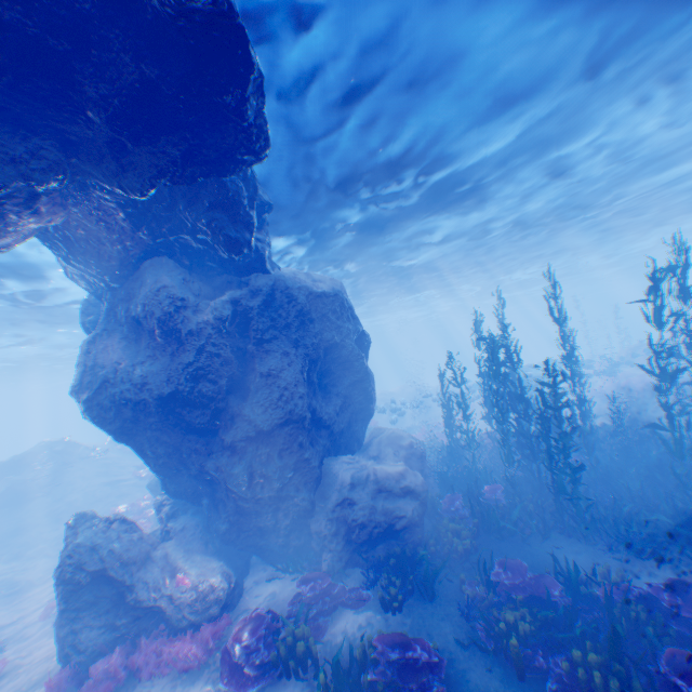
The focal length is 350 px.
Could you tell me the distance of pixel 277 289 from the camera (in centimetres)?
1156

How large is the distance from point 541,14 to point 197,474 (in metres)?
15.0

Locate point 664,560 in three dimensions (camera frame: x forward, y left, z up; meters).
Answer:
(8.71, -8.02, -5.40)

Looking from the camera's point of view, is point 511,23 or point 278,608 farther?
point 278,608

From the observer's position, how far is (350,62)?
293 inches

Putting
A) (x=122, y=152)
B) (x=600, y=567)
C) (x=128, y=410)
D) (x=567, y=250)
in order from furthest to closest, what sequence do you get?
(x=567, y=250)
(x=128, y=410)
(x=600, y=567)
(x=122, y=152)

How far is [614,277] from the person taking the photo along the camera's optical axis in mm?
52875

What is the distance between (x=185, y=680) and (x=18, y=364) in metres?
46.0

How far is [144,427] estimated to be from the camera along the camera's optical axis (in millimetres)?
10820

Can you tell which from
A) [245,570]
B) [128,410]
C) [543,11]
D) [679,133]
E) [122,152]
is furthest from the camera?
[679,133]

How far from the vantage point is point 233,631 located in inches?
326

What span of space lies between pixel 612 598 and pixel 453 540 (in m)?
3.77

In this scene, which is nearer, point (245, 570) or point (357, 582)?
point (357, 582)

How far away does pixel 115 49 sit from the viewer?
541cm

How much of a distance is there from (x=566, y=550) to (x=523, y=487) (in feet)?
9.87

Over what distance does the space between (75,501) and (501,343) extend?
2792 centimetres

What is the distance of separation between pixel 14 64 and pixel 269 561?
12878 millimetres

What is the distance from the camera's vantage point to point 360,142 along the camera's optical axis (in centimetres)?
1018

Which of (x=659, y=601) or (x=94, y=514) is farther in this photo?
(x=94, y=514)

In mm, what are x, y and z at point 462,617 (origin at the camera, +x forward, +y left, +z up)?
(8266, -2777, -6496)

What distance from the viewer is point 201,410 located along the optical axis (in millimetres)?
10289

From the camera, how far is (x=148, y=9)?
5090mm

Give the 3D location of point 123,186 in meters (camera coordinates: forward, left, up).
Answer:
(6.86, 4.41, 3.16)
